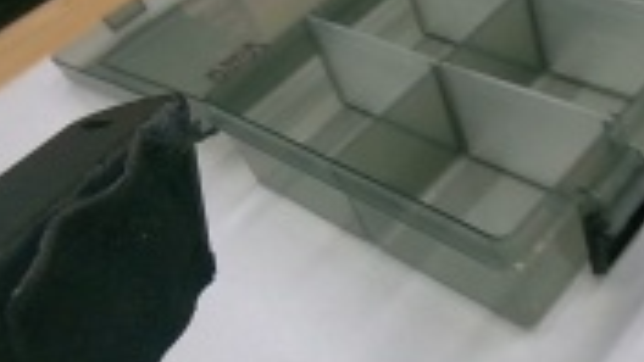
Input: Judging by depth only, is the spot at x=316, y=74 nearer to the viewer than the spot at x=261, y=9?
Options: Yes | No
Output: Yes
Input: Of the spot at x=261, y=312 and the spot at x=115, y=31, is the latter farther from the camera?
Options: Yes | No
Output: Yes
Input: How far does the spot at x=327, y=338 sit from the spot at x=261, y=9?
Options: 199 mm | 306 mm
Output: 199 mm
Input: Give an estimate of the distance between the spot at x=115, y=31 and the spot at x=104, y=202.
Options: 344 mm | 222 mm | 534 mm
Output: 344 mm
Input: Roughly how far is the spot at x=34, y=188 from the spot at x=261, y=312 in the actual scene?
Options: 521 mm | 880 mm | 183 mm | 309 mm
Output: 183 mm
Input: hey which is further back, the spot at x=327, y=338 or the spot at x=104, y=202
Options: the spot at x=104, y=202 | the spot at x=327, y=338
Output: the spot at x=327, y=338
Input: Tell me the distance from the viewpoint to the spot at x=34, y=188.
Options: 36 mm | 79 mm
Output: 79 mm
